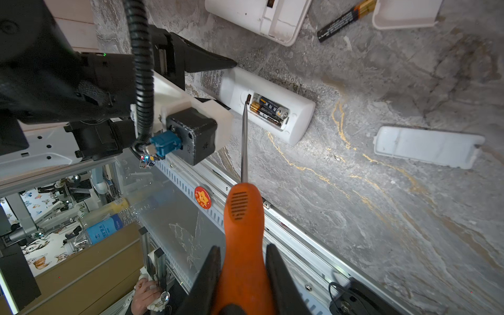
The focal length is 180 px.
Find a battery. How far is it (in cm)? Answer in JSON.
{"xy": [258, 108], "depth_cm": 21.0}
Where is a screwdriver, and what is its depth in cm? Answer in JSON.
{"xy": [244, 289], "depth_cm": 6.5}
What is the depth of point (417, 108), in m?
0.141
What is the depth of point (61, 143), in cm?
31.5
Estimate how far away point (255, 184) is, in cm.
27.5
